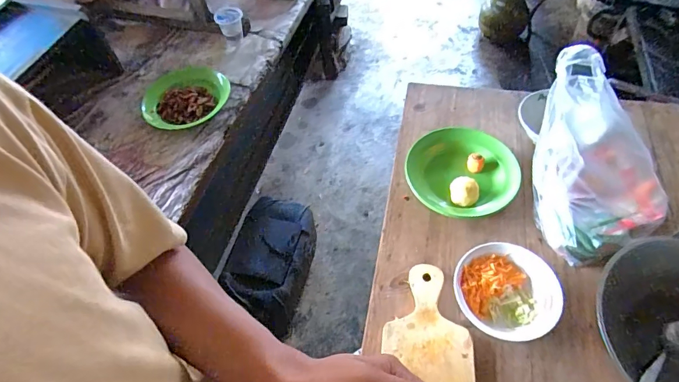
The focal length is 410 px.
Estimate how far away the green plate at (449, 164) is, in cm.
80.0
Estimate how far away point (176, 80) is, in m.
0.990
